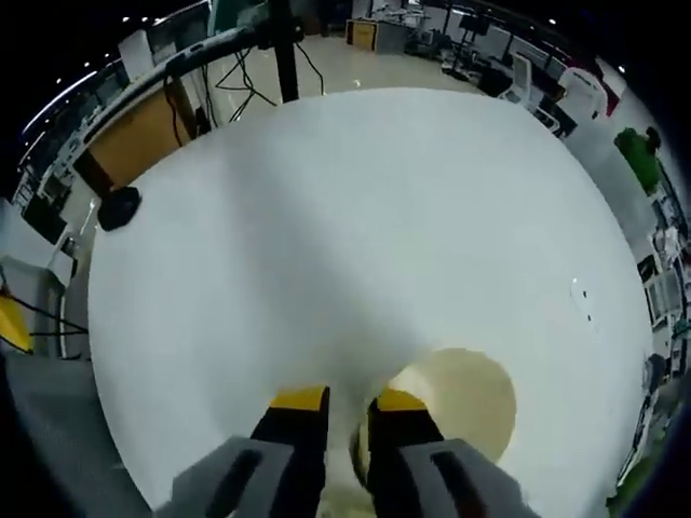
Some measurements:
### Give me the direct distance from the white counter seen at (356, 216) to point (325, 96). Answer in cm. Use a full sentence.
Point (325, 96) lies at a distance from the white counter seen at (356, 216) of about 27 cm.

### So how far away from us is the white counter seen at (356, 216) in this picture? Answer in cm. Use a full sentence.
From the lens, the white counter seen at (356, 216) is about 20 cm away.

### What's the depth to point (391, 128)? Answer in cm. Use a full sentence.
The range from the camera to point (391, 128) is 26 cm.

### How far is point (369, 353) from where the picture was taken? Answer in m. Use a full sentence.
Point (369, 353) lies at roughly 0.16 m from the camera.

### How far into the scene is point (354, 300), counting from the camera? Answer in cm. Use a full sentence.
Point (354, 300) is at a depth of 17 cm.

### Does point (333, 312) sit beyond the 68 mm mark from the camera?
Yes.

